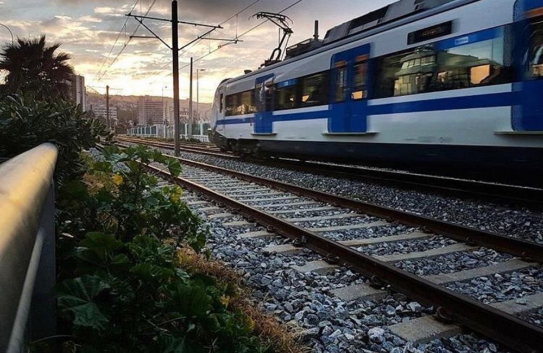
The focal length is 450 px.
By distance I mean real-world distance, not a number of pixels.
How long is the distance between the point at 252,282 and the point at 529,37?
4951 millimetres

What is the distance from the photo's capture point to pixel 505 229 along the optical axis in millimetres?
5715

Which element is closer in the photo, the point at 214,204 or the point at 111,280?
the point at 111,280

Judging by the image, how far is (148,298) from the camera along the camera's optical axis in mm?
2158

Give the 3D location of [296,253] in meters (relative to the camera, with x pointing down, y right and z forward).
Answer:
(0.78, 0.25, 4.61)

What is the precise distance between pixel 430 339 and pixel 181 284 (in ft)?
5.45

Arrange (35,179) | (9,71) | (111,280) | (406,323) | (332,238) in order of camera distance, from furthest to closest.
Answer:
(9,71), (332,238), (406,323), (111,280), (35,179)

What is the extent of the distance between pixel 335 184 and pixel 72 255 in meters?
7.66

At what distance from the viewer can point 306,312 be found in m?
3.13

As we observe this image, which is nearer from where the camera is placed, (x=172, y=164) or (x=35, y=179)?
(x=35, y=179)

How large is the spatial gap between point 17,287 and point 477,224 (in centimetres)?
622

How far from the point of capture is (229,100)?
16828 mm

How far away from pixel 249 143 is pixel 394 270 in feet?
39.8

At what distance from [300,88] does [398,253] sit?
7.63 meters

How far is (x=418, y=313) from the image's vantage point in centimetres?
316

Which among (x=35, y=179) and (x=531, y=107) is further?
(x=531, y=107)

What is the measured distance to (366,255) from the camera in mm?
4051

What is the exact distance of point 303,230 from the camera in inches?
195

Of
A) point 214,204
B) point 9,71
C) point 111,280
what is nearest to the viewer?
point 111,280

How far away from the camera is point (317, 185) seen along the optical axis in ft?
31.6

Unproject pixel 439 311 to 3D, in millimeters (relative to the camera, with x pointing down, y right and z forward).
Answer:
(919, 1140, 3061)

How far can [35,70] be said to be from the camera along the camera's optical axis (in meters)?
12.6

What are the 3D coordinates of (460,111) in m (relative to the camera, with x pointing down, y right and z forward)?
(-1.01, 2.92, 6.99)
